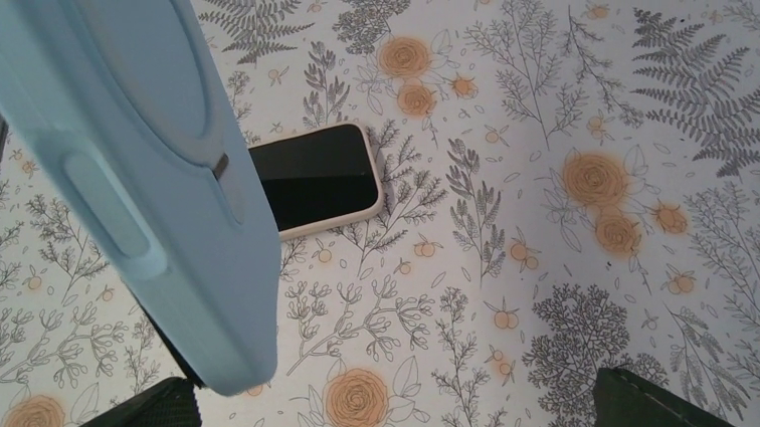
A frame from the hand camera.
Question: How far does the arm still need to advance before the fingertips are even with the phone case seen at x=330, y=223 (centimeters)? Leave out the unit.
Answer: 19.9

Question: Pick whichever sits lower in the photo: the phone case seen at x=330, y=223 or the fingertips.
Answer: the fingertips

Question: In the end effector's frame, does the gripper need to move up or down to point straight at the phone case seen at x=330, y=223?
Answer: down

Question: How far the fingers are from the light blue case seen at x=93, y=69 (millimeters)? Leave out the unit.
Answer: 82

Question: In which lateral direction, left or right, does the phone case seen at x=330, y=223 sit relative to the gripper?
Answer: left

